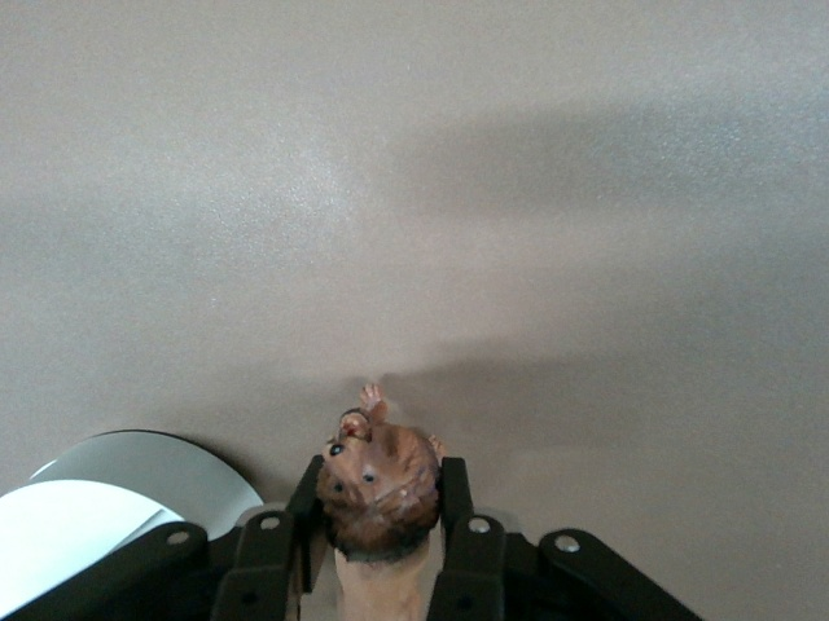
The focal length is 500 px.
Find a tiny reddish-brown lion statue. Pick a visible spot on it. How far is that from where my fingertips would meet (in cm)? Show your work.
Where the fingertips would meet: at (387, 505), depth: about 16.4 cm
Tiny reddish-brown lion statue: at (378, 489), depth: about 12.0 cm
Ahead = object depth - fingertip depth = 12.0 - 16.4 = -4.4 cm
Right of the fingertips: about 0.1 cm
Down from the fingertips: about -2.1 cm
Straight-line distance = sqrt(ahead^2 + right^2 + down^2) = sqrt((-4.4)^2 + 0.1^2 + (-2.1)^2) = 4.9 cm
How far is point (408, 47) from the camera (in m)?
0.167
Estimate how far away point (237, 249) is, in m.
0.188
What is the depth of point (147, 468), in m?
0.191
